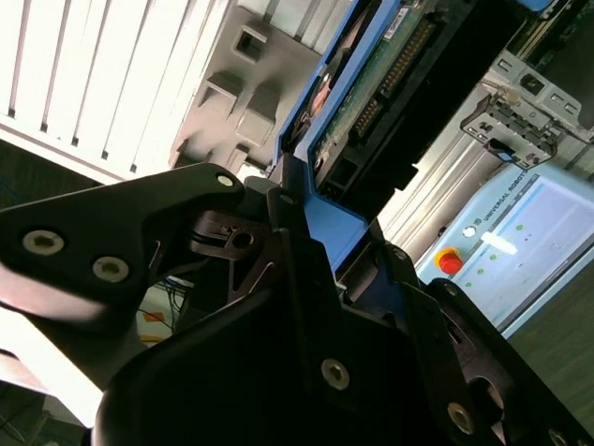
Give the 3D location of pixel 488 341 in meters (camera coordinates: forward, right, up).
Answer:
(0.103, 0.054, -0.033)

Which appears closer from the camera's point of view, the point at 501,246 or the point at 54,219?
the point at 54,219

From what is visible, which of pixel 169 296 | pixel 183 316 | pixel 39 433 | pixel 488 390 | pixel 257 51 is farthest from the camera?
pixel 39 433

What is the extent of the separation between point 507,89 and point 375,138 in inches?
10.45

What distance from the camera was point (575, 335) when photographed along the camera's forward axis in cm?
184.6

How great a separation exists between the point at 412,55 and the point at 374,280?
7.1 cm

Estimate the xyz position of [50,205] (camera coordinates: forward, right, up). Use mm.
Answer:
(73, -49, 3)

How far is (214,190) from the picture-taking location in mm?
101

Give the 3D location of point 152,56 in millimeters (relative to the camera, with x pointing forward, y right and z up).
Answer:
(430, -170, 195)

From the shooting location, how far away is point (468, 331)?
10.7cm

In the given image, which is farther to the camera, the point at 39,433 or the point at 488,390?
the point at 39,433

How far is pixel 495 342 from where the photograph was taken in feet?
0.340

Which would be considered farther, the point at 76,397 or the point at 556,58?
the point at 556,58

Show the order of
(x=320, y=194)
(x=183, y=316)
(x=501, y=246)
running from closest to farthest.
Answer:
(x=320, y=194) < (x=501, y=246) < (x=183, y=316)

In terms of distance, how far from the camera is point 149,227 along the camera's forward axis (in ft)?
0.276

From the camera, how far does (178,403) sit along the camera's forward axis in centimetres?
5.6

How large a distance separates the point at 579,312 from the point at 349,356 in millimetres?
2191

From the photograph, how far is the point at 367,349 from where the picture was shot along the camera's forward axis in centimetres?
8.2

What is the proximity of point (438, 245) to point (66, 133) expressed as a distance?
520mm

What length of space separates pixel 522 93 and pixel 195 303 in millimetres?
1187

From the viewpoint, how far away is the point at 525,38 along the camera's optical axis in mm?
395

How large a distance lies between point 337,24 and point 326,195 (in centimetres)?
34.9

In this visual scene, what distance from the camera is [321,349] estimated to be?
0.228 ft
